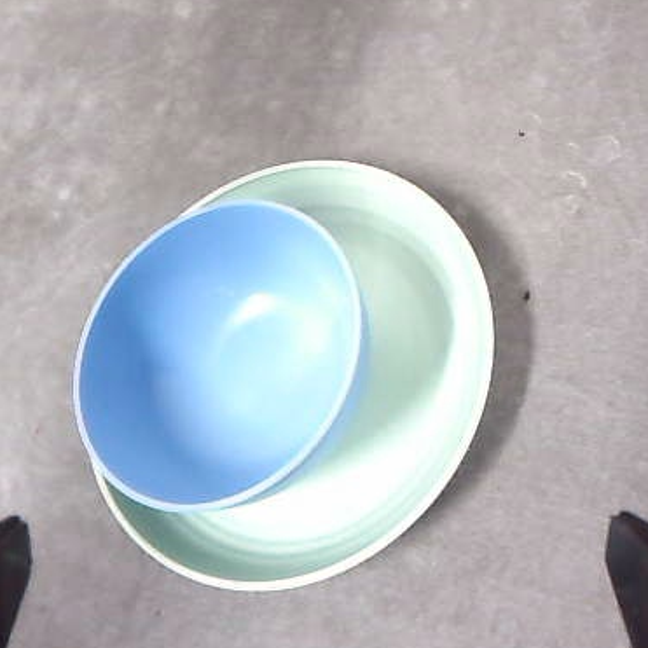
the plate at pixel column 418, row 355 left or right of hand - right
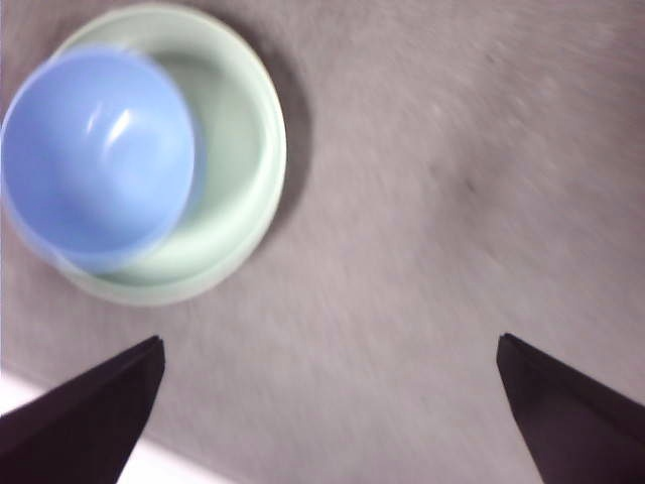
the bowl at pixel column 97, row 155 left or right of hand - left
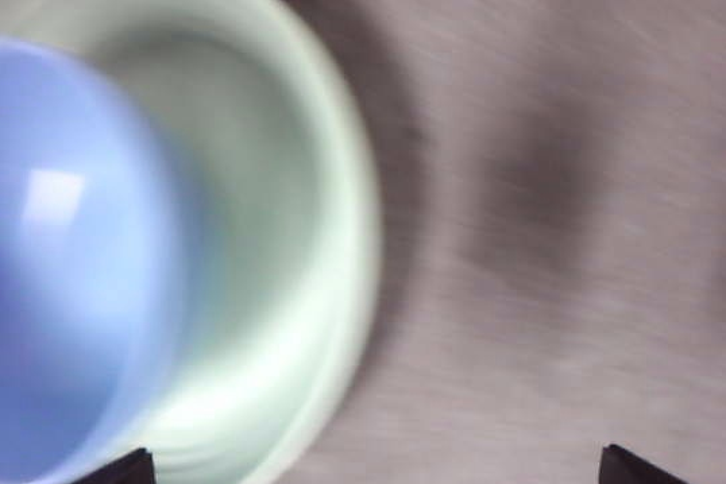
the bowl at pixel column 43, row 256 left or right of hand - left
